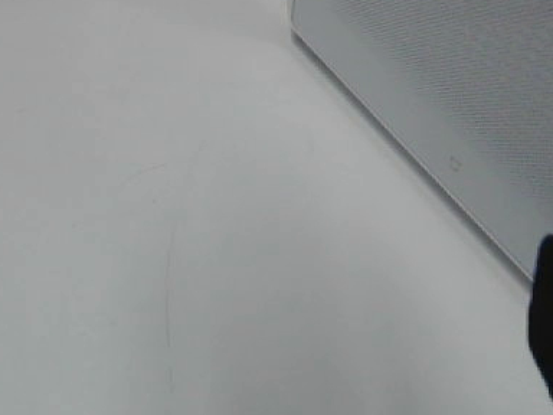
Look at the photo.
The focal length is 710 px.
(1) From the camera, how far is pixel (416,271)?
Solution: 42.8 centimeters.
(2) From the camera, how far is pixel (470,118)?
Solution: 40.9 centimeters.
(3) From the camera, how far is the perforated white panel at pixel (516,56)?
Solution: 35.9 centimeters.
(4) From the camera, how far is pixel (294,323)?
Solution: 40.3 centimeters.
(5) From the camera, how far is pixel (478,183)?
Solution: 43.1 centimeters.
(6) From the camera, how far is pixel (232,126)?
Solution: 49.5 centimeters.
